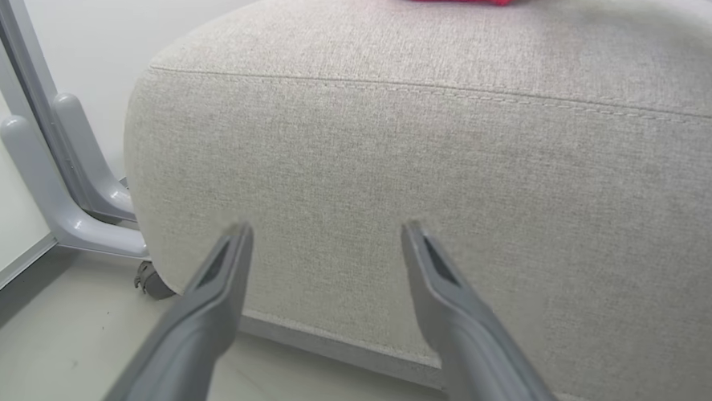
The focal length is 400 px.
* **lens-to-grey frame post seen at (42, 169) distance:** 48.7 cm
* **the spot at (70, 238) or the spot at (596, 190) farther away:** the spot at (70, 238)
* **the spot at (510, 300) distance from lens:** 25.7 cm
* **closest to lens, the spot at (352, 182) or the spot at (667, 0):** the spot at (352, 182)
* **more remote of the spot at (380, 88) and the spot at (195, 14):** the spot at (195, 14)
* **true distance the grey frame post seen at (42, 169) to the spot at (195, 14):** 42.4 cm
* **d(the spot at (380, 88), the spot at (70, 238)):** 51.5 cm
